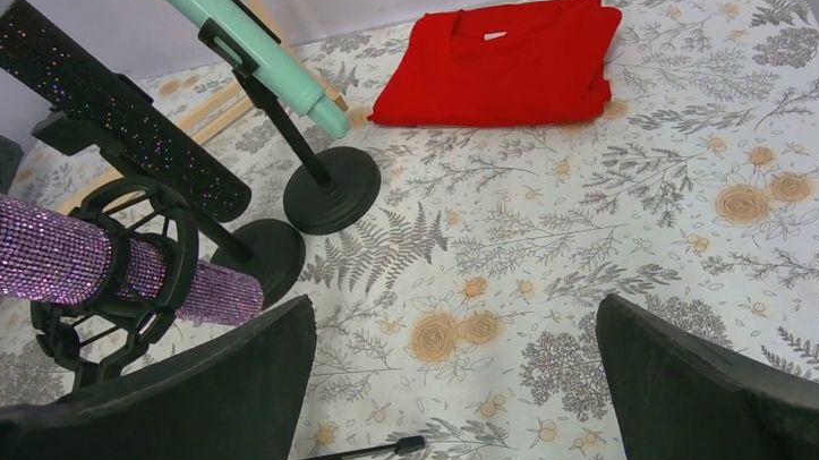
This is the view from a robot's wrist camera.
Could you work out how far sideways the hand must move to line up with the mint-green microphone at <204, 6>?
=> 0.186 metres left
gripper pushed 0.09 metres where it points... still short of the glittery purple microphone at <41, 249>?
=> nope
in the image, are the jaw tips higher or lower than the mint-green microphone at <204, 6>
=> lower
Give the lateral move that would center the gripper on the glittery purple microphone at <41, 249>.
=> 0.173 metres left
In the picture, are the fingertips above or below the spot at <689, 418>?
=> above
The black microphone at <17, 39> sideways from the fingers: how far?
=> 0.244 metres left
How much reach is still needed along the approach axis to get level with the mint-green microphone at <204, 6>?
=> 0.282 metres
